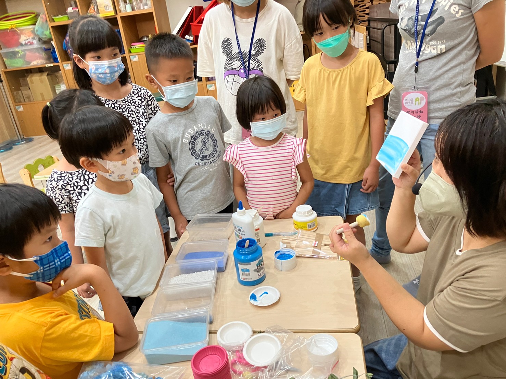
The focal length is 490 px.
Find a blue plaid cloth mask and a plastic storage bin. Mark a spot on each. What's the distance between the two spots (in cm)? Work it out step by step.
Blue plaid cloth mask: at (48, 263), depth ~ 99.1 cm
Plastic storage bin: at (175, 336), depth ~ 103.2 cm
Gap across the image ~ 29.7 cm
Depth gap = 103.2 - 99.1 = 4.1 cm
Total distance = sqrt(gap across the image**2 + depth gap**2) = sqrt(29.7**2 + 4.1**2) = 30.0 cm
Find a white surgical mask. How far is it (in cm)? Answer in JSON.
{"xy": [441, 197], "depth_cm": 96.3}
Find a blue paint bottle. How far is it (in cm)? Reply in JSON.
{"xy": [249, 262], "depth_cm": 114.1}
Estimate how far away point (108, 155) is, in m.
1.242
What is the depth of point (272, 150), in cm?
155.8
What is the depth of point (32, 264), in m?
0.979
